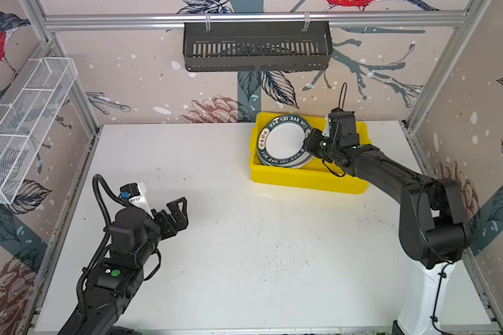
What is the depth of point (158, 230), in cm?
71.9
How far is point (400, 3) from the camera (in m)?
0.955
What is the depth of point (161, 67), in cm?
111.4
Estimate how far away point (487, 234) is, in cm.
91.1
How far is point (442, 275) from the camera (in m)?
0.571
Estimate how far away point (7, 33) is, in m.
0.851
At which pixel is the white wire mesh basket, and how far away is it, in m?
(1, 165), 0.733 m
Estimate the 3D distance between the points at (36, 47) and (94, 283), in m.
0.734
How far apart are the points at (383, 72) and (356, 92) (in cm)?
11.0
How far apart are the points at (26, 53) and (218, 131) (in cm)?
65.7
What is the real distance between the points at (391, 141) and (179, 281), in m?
0.876
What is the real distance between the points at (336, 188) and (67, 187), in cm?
89.5
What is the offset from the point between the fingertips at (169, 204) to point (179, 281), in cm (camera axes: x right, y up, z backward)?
1.7, -21.1, -5.0
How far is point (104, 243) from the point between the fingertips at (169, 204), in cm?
22.9
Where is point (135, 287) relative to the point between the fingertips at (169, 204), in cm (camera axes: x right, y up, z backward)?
-1.8, -11.6, 22.3
